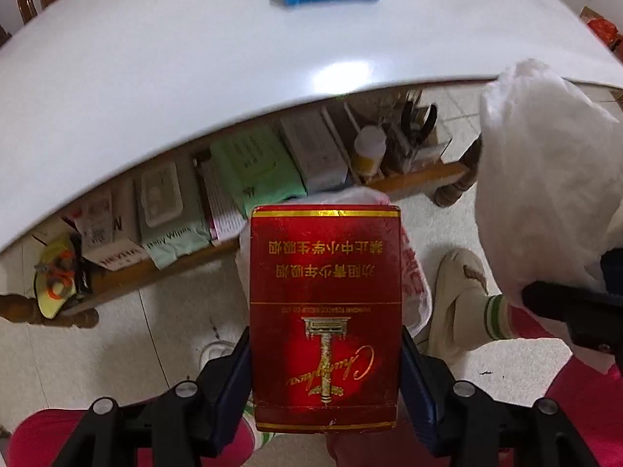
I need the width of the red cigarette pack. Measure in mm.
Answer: About 55 mm
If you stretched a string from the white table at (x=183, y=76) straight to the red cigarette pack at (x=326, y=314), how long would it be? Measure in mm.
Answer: About 134 mm
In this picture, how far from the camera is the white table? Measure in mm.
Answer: About 119 mm
